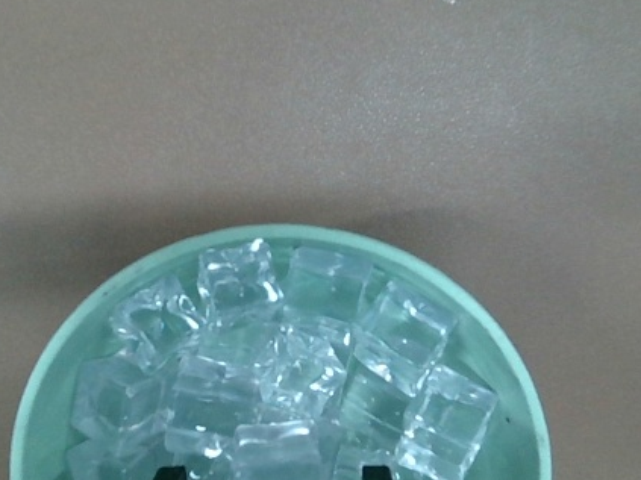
The estimated depth of the bowl at pixel (x=52, y=388) from the camera is 14 cm.
The range from the camera to the point at (x=62, y=445) is 15 cm.
As far as I can tell, the point at (x=384, y=124) is 19 cm from the camera.
